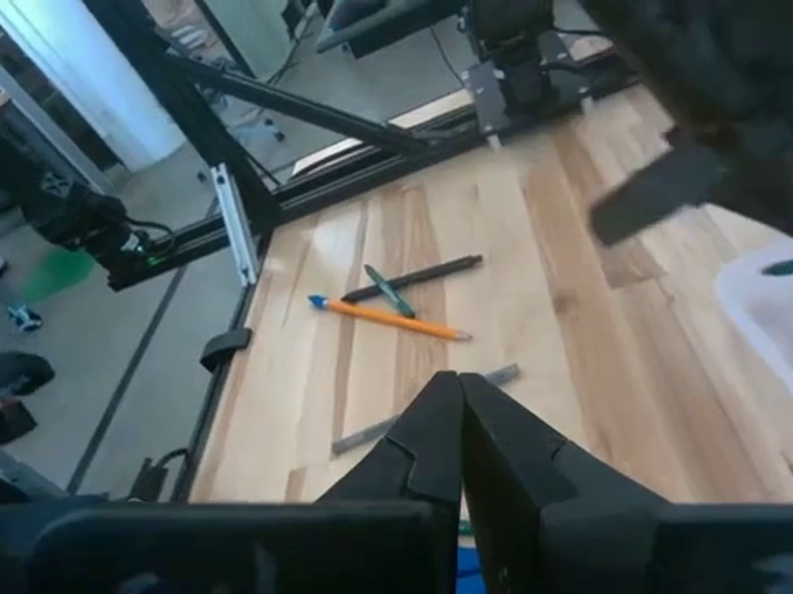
How far are the tips of the gripper jaws from the dark green pen at (392, 294) in cm? Round it.
Answer:
around 39 cm
